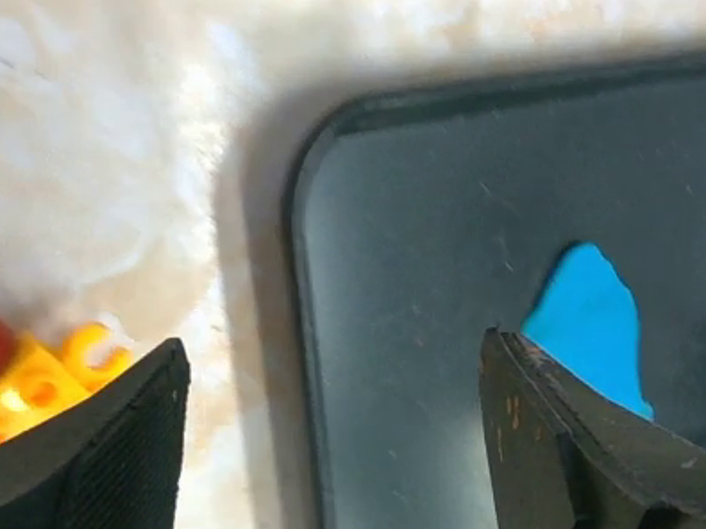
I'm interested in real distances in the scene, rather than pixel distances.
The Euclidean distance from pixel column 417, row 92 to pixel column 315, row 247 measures 6.3cm.
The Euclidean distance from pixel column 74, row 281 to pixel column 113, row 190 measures 2.8cm.
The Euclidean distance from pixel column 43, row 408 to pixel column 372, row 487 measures 14.6cm.
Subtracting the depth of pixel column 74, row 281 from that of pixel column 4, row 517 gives -15.2cm.
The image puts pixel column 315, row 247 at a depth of 26.3cm.
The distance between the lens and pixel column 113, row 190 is 22.0cm.
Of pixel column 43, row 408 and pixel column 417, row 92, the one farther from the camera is pixel column 417, row 92.
